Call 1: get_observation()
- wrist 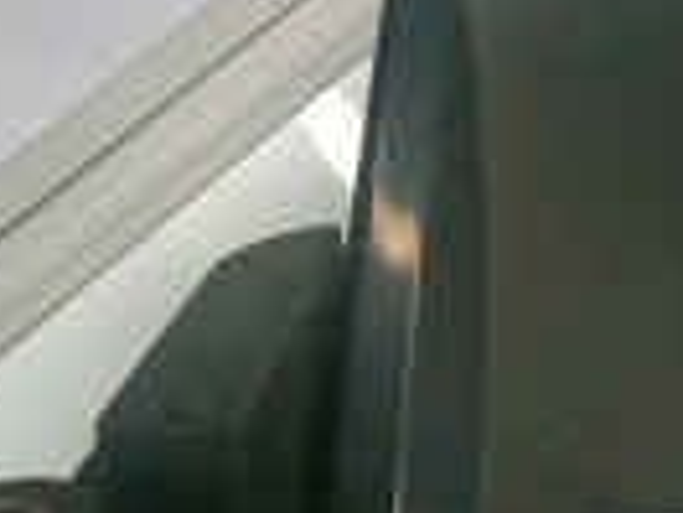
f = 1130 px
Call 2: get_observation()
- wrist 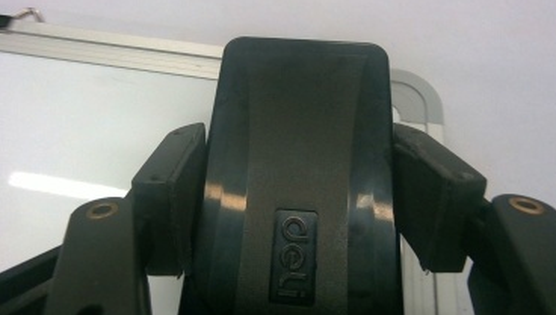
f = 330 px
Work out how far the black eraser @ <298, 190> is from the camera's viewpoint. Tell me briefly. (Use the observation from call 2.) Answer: Approximately 7.7cm.
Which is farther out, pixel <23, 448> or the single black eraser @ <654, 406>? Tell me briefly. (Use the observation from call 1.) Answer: The farther one is pixel <23, 448>.
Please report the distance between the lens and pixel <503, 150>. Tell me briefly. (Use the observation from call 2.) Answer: Roughly 15.1cm from the viewpoint.
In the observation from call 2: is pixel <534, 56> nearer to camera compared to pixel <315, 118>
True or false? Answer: false
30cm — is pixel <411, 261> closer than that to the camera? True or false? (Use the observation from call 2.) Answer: true
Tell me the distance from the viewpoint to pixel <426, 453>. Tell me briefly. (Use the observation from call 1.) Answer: Somewhere near 7.8cm.
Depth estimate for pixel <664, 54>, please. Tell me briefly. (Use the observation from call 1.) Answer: Depth: 8.7cm.
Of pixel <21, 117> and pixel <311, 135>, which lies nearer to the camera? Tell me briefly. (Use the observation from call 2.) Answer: Pixel <311, 135>, by the look of it.
